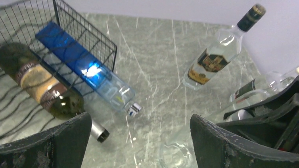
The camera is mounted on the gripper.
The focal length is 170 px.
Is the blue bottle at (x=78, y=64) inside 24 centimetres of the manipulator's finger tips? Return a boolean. False
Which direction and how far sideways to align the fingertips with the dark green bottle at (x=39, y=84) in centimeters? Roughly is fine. Left 21 centimetres.
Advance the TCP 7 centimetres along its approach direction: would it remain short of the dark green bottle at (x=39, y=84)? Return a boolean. True
